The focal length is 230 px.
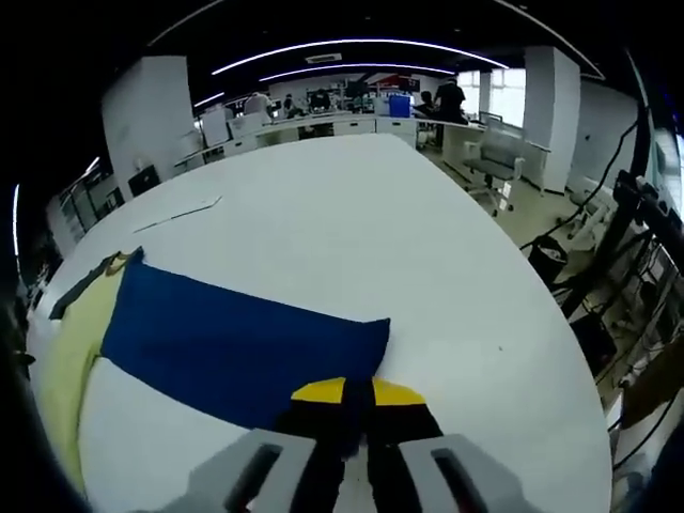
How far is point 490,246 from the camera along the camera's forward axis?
20.4cm

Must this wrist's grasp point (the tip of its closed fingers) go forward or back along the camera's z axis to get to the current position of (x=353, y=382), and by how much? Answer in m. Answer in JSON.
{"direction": "back", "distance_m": 0.021}

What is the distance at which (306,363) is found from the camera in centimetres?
12.4

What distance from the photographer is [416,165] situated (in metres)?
0.421

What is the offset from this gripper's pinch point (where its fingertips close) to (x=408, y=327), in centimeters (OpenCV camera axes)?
(2.5, -2.0, 1.7)

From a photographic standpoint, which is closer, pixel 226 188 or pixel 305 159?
pixel 226 188

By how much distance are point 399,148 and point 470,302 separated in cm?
55.2

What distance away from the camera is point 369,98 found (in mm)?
4182

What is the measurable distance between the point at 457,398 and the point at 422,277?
3.93 inches

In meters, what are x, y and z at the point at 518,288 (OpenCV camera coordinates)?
(0.144, 0.012, 0.160)

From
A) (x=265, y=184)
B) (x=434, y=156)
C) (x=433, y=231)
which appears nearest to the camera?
(x=433, y=231)

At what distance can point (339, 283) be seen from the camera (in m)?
0.179

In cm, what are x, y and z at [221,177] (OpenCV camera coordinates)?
(-36.7, -26.7, 50.2)

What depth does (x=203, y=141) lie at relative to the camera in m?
1.732

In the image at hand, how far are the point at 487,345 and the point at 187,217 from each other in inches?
18.76

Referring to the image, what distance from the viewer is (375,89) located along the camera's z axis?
4.215 meters

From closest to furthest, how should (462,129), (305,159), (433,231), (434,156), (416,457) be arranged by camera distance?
1. (416,457)
2. (433,231)
3. (305,159)
4. (462,129)
5. (434,156)

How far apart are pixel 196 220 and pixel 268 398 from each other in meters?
0.343

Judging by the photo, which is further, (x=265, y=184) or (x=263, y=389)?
(x=265, y=184)

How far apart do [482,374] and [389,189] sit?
27.7 cm

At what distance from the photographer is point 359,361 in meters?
0.123

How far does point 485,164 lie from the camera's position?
5.655 feet

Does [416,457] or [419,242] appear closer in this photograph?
[416,457]

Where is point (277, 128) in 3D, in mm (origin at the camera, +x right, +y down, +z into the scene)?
(-785, -1480, 1841)

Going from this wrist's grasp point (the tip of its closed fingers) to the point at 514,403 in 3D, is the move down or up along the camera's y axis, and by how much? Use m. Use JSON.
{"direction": "down", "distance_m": 0.022}

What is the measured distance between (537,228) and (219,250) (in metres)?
2.441

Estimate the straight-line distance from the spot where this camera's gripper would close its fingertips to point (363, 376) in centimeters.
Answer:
1.5
